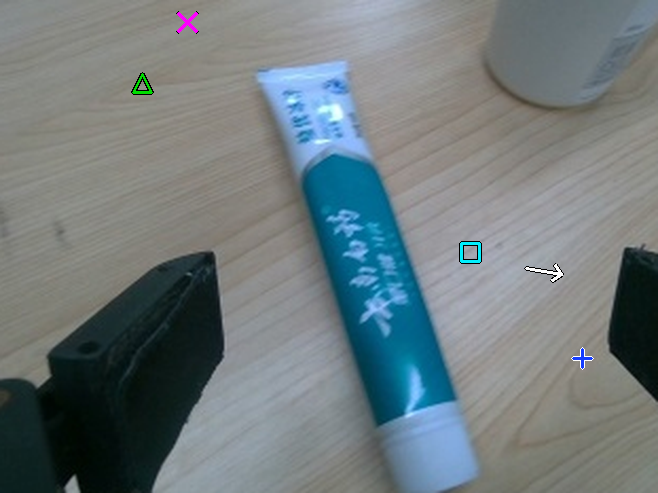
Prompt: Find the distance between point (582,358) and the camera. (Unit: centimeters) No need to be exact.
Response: 17

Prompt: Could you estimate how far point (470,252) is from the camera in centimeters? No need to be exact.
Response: 19

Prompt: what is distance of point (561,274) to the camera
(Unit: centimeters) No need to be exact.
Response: 19

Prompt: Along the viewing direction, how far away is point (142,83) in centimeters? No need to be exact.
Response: 25

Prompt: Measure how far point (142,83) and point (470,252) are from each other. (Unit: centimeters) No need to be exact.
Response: 19

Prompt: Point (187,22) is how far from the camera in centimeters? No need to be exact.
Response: 26

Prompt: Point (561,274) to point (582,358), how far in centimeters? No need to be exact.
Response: 4

